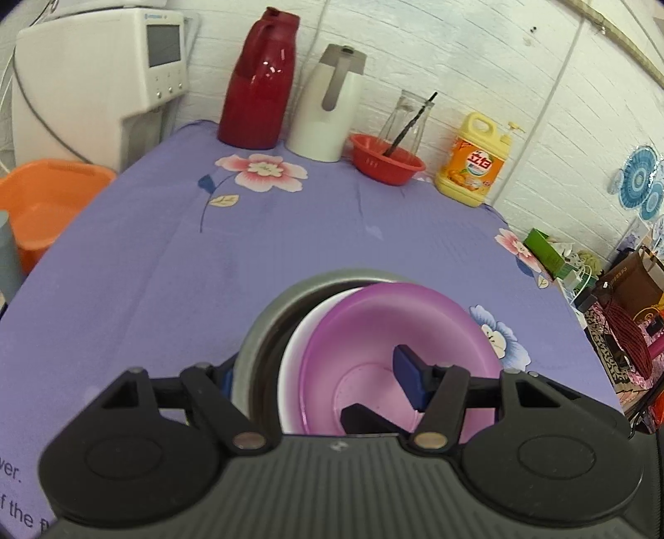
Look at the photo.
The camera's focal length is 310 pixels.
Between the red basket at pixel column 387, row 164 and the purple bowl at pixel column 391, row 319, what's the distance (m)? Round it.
0.52 m.

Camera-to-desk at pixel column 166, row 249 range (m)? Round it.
0.29 m.

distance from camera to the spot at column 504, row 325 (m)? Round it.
0.40 m.

